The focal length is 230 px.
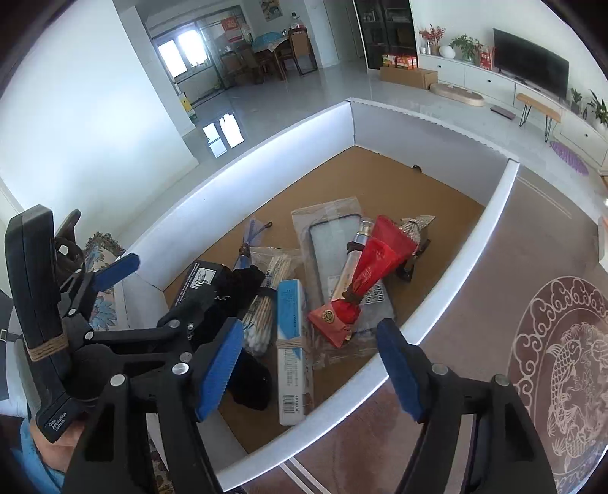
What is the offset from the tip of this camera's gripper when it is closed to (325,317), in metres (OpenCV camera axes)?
(0.014, 0.011, 0.066)

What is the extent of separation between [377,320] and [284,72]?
4.492 metres

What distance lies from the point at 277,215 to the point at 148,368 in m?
0.280

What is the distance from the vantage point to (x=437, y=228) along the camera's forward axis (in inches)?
10.45

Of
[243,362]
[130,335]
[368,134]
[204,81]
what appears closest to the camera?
[130,335]

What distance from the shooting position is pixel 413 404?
0.062 m

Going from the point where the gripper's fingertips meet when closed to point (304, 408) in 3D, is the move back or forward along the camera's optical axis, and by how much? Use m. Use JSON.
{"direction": "forward", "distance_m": 0.026}

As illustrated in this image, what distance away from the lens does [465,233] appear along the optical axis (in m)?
0.252

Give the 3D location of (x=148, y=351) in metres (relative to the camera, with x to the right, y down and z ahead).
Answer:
(-0.091, 0.051, 0.104)

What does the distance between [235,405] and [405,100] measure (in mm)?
2483

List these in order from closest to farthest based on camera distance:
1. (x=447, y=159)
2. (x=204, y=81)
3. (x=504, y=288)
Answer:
1. (x=504, y=288)
2. (x=447, y=159)
3. (x=204, y=81)

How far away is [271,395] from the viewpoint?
19.6 centimetres

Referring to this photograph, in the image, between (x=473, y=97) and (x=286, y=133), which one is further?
(x=473, y=97)

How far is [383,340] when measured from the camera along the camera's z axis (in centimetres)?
9.8

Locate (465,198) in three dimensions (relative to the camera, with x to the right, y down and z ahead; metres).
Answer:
(0.232, -0.092, 0.281)

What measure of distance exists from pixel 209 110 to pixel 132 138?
2.553 metres

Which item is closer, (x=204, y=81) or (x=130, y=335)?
(x=130, y=335)

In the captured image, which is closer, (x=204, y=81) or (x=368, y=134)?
(x=368, y=134)

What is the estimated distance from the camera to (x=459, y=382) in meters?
0.062

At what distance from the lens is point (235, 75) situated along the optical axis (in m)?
3.535

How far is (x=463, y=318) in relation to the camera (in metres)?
0.216

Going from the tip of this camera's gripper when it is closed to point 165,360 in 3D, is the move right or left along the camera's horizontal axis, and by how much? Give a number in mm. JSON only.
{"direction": "left", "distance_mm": 74}

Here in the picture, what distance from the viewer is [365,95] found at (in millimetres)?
1960

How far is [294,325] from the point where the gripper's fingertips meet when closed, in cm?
7.1

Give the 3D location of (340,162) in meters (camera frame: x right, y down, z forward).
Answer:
(0.058, -0.174, 0.386)

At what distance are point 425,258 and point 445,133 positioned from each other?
0.188 metres

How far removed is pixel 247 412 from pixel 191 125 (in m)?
3.514
